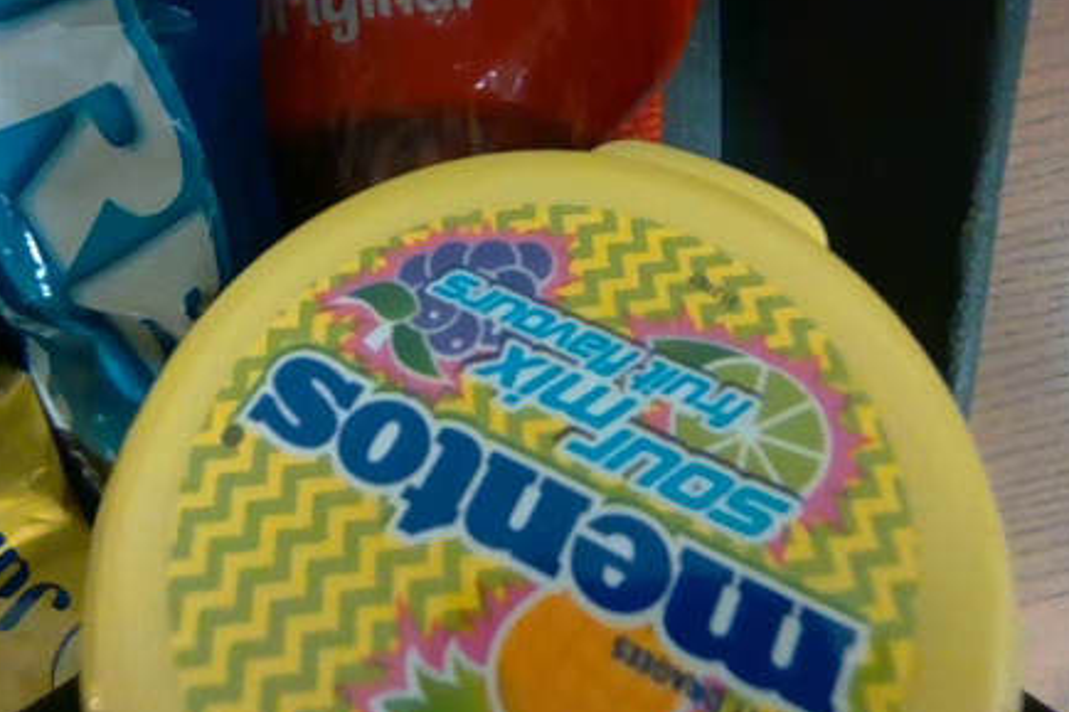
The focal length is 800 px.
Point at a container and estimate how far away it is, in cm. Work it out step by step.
Position in the image: (607, 511)
Endpoints: (131, 436), (966, 436)
Apparent size = 966 - 131 = 835 px
Real size: about 6.5 cm
Depth = focal length * real size / apparent size = 800 * 6.5 / 835 = 6.2 cm
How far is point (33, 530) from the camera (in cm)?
8.6
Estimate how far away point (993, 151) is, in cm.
8.4
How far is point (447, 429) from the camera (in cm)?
6.2
